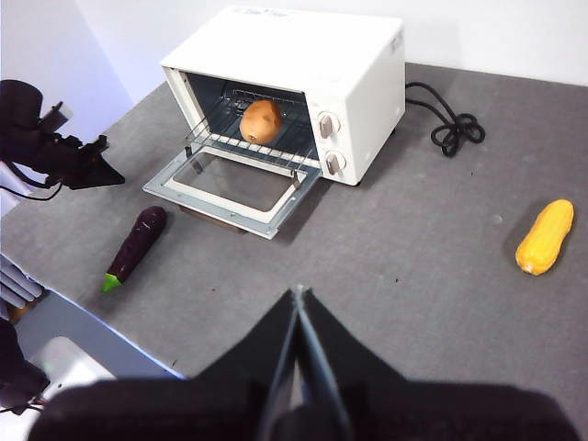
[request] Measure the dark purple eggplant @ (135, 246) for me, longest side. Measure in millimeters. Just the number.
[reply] 160
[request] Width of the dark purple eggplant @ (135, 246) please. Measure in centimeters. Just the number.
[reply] 4.1
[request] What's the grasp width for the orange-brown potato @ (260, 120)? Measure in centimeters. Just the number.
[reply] 6.4
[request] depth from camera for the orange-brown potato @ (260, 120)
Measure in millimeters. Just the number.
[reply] 667
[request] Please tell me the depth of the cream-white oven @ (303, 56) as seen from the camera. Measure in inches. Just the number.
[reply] 24.8
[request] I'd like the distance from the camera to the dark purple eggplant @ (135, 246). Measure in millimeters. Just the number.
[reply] 689
